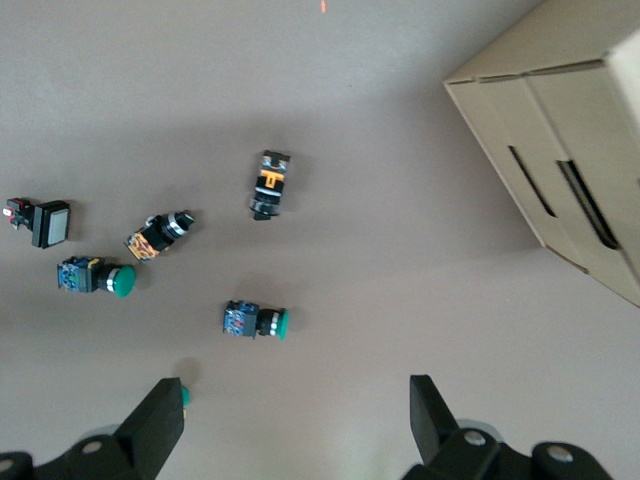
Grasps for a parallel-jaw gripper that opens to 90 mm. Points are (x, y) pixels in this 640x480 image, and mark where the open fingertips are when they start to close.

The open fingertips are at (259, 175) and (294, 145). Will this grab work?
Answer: No

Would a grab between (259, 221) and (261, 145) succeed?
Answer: Yes

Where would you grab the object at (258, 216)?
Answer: [[248, 180], [292, 191]]

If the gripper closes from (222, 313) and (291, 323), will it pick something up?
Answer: Yes

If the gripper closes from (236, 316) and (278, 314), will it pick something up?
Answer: No

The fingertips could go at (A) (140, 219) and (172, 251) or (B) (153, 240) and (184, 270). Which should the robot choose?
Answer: A

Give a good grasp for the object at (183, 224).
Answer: [[143, 210], [181, 248]]

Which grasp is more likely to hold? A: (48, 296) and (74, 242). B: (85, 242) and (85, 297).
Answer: B

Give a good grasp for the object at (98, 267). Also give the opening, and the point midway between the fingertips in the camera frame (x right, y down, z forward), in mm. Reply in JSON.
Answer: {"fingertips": [[100, 250], [102, 292]], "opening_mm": 57, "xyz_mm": [-271, 37, 471]}

